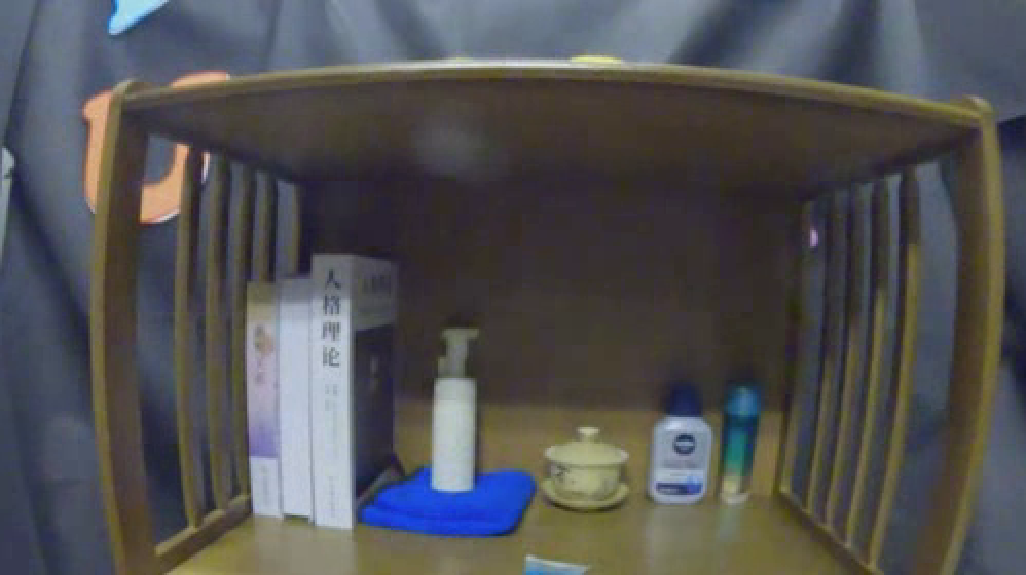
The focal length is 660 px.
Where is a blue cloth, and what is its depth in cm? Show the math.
Location: (412, 508)
Edges: (371, 503), (529, 503)
Size in the image = 529 − 371 = 158 px
True size ≈ 14.9 cm
Distance = focal length × true size / size in the image = 660 × 14.9 / 158 = 62.2 cm
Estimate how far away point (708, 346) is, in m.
0.67
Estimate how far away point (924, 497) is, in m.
0.93
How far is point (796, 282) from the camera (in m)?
0.64
